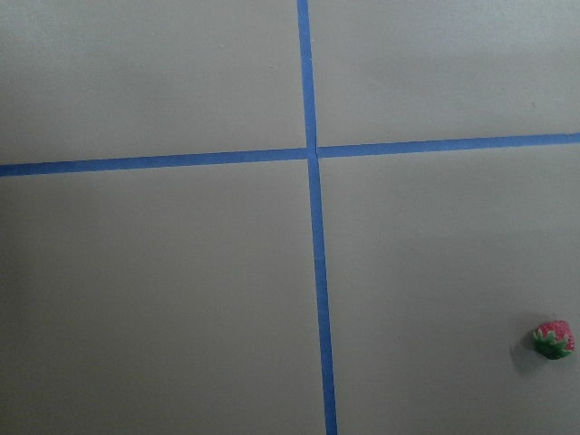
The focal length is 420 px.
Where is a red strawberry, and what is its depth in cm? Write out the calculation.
Pixel: (553, 335)
Edges: (550, 322), (557, 358)
Size in the image = sqrt((557 - 550)^2 + (358 - 322)^2) = 37 px
Physical size: about 3.0 cm
Distance from the camera = focal length * physical size / size in the image = 420 * 3.0 / 37 = 34.1 cm
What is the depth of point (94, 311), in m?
0.359
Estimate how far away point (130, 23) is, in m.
0.370
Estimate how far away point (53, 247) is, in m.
0.359
